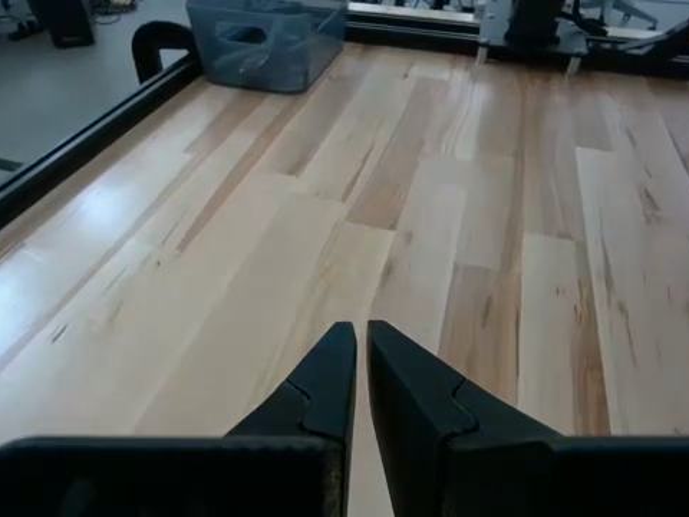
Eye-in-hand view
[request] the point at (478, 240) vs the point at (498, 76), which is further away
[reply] the point at (498, 76)
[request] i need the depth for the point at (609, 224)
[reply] 35.5 centimetres
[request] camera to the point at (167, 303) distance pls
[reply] 28.1 centimetres
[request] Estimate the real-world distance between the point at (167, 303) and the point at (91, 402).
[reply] 7.2 centimetres
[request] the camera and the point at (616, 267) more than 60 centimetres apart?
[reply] no
